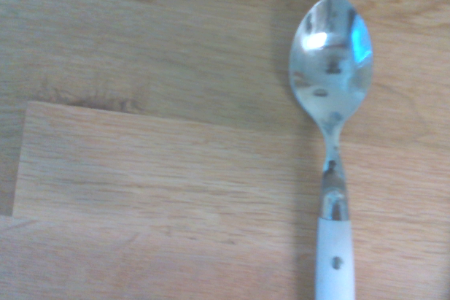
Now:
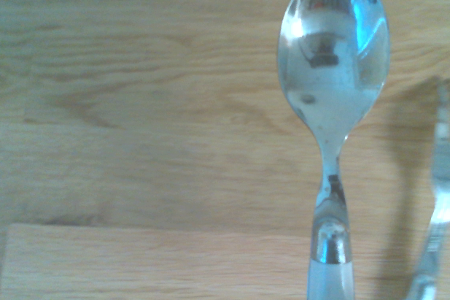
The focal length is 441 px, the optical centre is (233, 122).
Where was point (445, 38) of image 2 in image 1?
out of view
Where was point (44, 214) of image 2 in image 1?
[66, 96]
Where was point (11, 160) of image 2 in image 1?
[29, 27]
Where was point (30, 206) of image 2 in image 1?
[50, 85]
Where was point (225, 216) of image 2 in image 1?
[281, 116]
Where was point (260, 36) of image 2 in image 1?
out of view
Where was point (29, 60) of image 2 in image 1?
out of view
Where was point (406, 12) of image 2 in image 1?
out of view
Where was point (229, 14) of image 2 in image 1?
out of view
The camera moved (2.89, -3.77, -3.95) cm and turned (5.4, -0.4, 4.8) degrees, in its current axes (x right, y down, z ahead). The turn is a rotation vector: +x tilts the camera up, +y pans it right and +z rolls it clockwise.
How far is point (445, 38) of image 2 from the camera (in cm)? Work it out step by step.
In image 1: out of view, so can't triangulate
Depth by eye: about 23.1 cm
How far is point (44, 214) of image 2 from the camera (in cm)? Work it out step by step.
In image 1: (66, 96)
Lens distortion: small
Without the rotation = (66, 96) rotated by (-5.4, 0.4, -4.8) degrees = (70, 151)
Disparity in y = 151 - 214 = -63 px
Pixels from centre = 151 - 122 = 29 px
Depth = (focal length * move down - pixels from centre * move ahead) / disparity = (441 * (-3.77) - 29 * (-3.95)) / (-63) = (-1662.57 - (-114.55)) / (-63) = -1548.02 / (-63) = 24.6 cm
